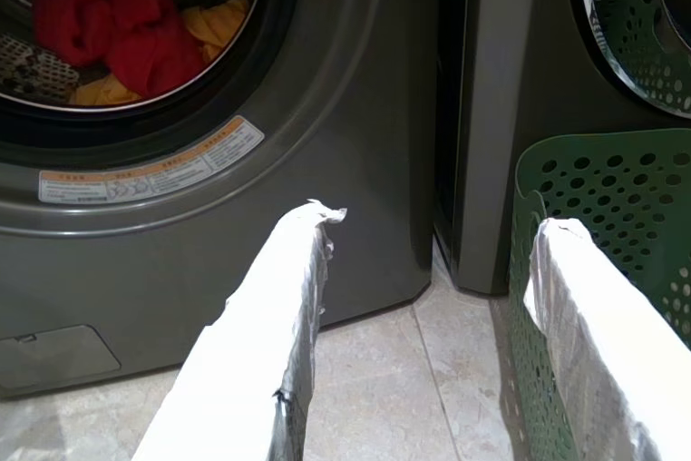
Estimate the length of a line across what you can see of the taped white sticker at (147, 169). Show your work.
Physical span ≈ 23.5 cm
Edge pixels: (40, 200), (263, 137)
Span in the image = √((263 - 40)² + (200 - 137)²) = 232 px
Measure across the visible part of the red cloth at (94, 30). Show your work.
Physical span ≈ 15.2 cm
Edge pixels: (45, 47), (174, 5)
Span in the image = √((174 - 45)² + (47 - 5)²) = 136 px
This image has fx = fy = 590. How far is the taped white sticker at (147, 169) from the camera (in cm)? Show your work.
Distance = focal length · physical span / span in the image = 590 · 23.5 / 232 = 59.8 cm
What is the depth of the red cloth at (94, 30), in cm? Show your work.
Distance = focal length · physical span / span in the image = 590 · 15.2 / 136 = 65.9 cm
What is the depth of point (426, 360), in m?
0.840
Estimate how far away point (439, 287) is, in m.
0.925
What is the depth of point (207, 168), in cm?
63.5
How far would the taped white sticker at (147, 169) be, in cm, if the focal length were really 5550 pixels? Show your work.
Distance = focal length · physical span / span in the image = 5550 · 23.5 / 232 = 562.2 cm
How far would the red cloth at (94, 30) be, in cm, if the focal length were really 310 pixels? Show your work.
Distance = focal length · physical span / span in the image = 310 · 15.2 / 136 = 34.6 cm
